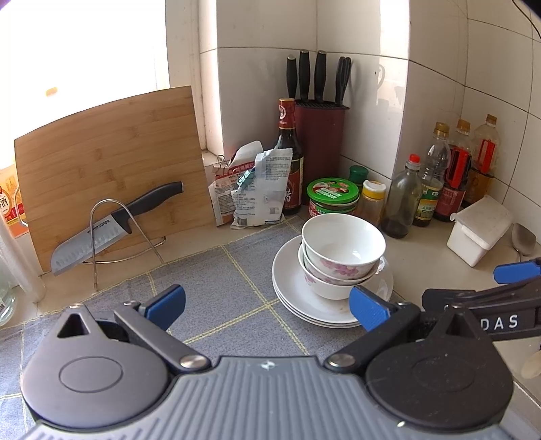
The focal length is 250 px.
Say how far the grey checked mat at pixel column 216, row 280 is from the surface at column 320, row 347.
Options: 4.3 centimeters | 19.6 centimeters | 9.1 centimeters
19.6 centimeters
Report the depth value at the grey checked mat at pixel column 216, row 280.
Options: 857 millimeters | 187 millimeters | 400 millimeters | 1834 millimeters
400 millimeters
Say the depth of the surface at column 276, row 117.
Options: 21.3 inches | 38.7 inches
21.3 inches
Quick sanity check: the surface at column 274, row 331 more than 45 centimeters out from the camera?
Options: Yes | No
No
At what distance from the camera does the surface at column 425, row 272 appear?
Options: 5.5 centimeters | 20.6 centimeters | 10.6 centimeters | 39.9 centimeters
39.9 centimeters
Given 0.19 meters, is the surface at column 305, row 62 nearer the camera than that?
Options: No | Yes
No
